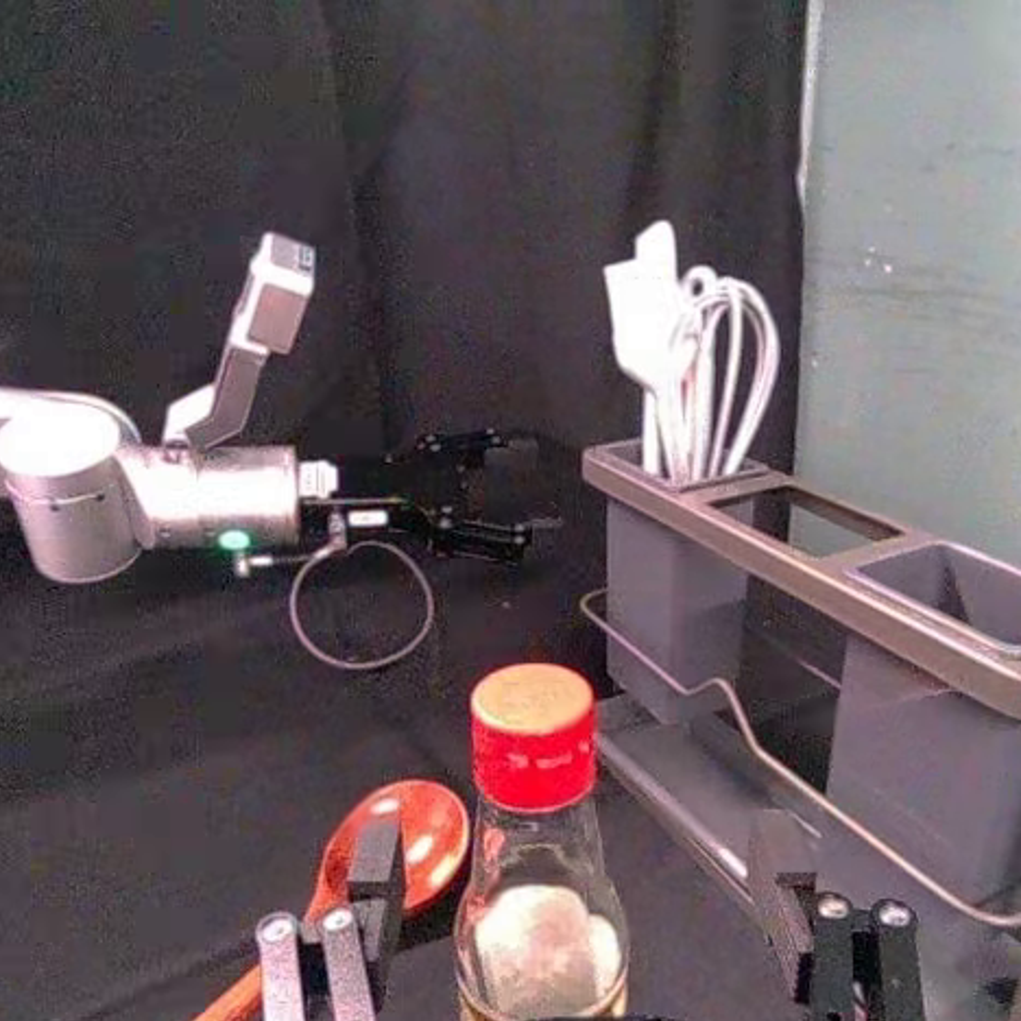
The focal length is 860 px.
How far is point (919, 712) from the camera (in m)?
0.265
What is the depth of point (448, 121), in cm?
85.7
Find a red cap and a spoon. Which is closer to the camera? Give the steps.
Red cap: pixel (531, 710), depth ≈ 19.6 cm
Spoon: pixel (435, 823), depth ≈ 37.6 cm
Compare the depths: 19.6 < 37.6
Closer to the camera: red cap
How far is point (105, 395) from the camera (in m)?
0.820
